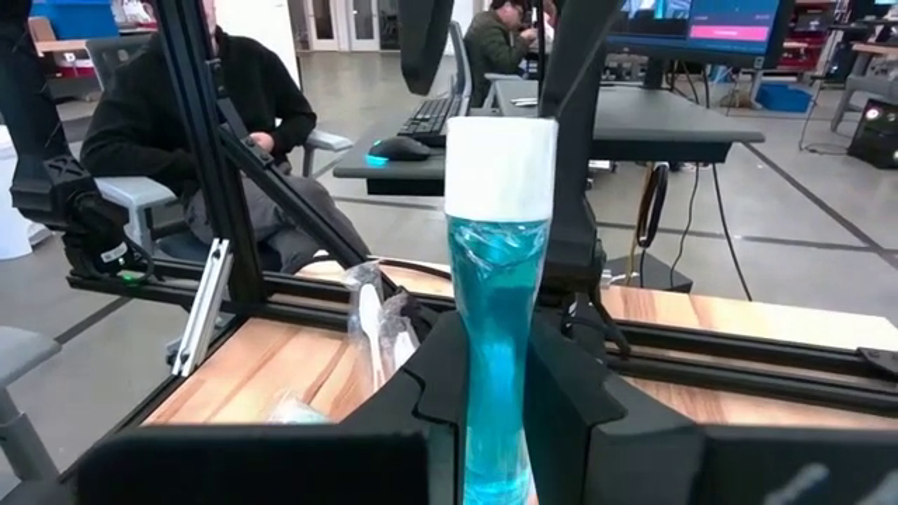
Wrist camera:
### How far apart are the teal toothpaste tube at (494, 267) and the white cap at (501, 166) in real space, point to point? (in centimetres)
Approx. 1.9 cm.

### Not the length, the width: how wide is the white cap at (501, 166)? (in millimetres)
Approx. 21 mm.

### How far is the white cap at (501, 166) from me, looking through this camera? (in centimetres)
Approx. 8.5 cm.

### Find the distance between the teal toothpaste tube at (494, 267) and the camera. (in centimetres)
Approx. 8.8 cm.

